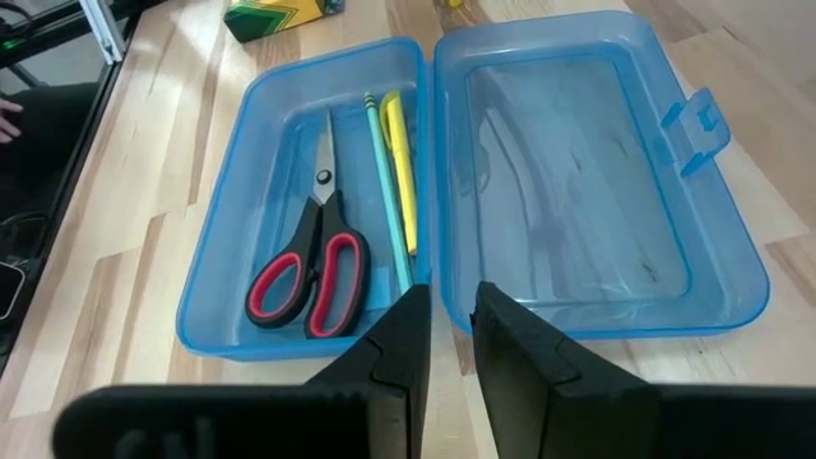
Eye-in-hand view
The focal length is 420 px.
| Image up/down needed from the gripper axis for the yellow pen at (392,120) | Up. |
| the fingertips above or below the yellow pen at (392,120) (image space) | Below. |
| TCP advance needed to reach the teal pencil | 17.7 cm. |
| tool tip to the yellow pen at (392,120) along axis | 20.2 cm. |
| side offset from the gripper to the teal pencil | 2.9 cm left. |
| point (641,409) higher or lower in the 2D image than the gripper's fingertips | Lower. |
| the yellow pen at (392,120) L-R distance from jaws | 2.5 cm left. |
